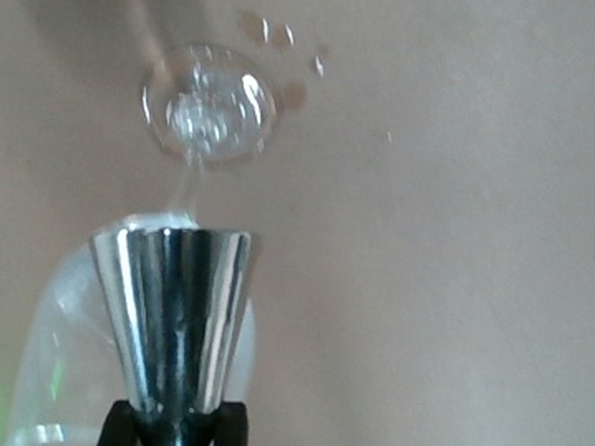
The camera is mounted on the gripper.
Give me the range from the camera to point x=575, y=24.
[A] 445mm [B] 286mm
[B]
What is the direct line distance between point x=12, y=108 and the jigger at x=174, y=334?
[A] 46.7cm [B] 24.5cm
[B]
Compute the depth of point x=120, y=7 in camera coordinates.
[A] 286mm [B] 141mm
[A]
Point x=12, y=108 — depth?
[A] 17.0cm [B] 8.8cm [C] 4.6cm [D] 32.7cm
[D]
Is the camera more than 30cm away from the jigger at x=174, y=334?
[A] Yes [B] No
[B]
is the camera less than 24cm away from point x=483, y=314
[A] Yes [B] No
[B]
